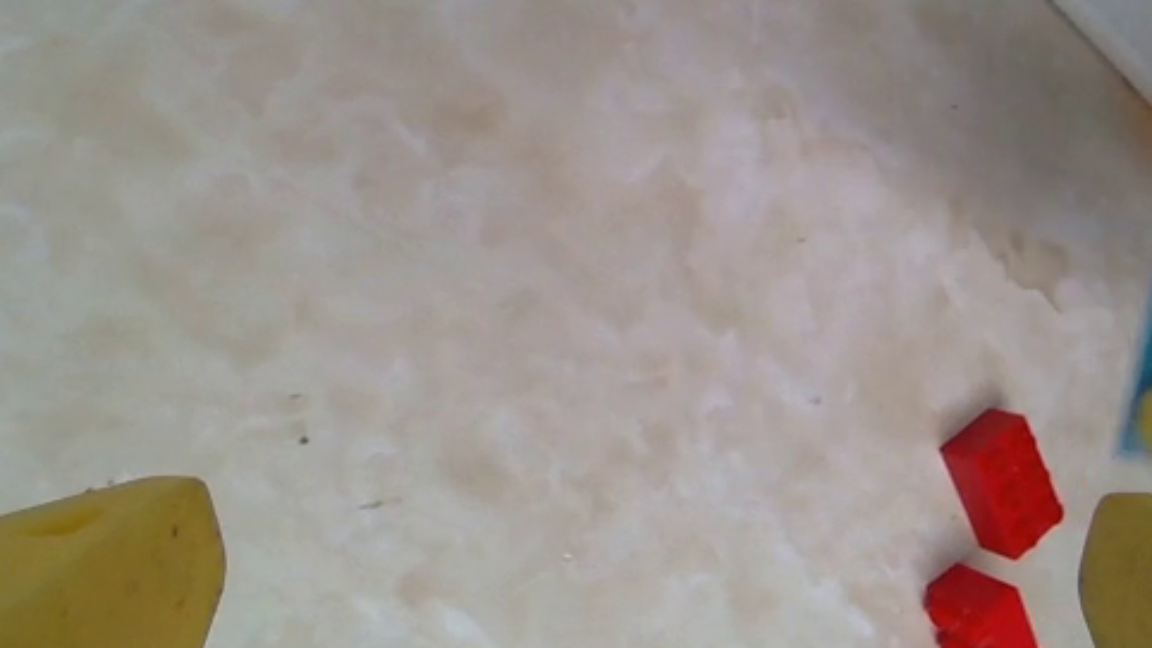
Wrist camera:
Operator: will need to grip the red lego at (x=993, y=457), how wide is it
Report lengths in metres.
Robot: 0.036
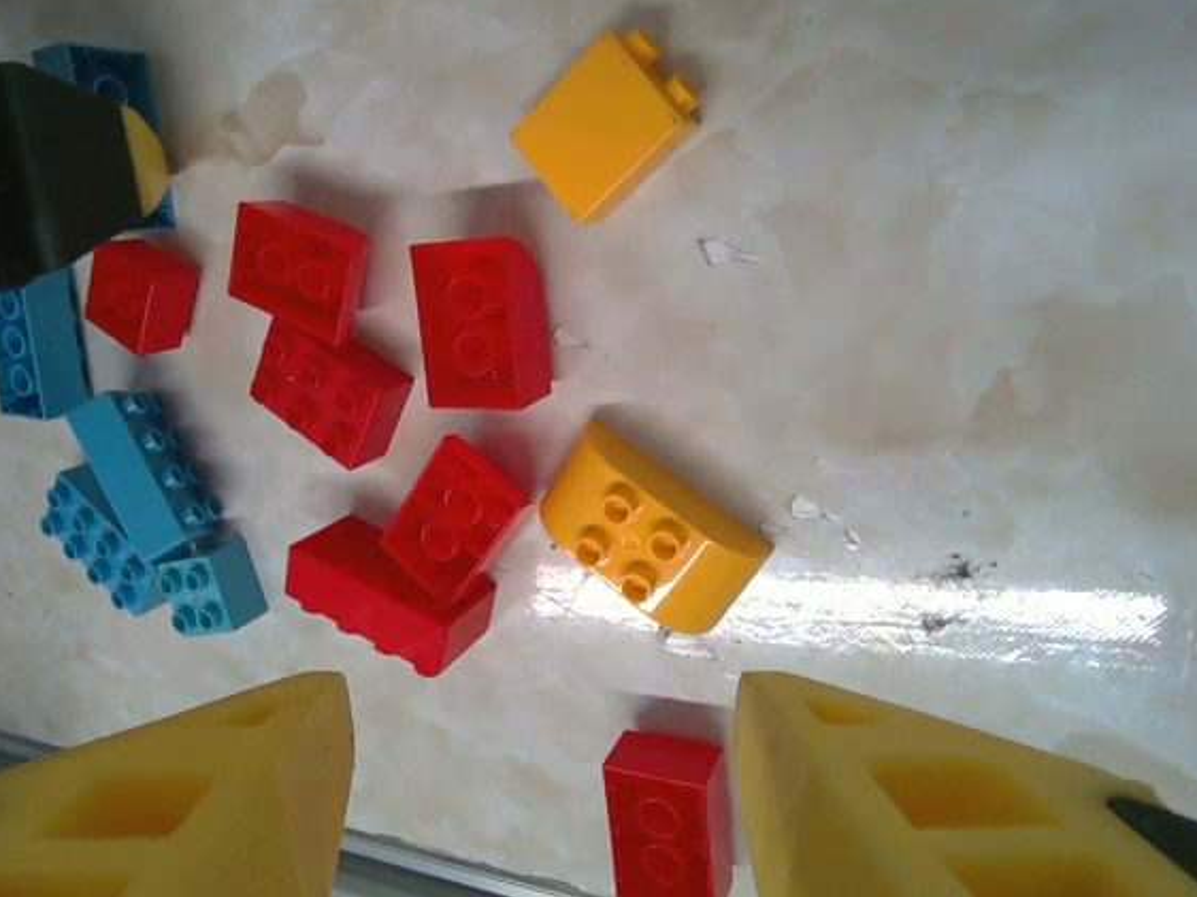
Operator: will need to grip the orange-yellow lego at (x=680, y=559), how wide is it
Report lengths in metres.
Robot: 0.035
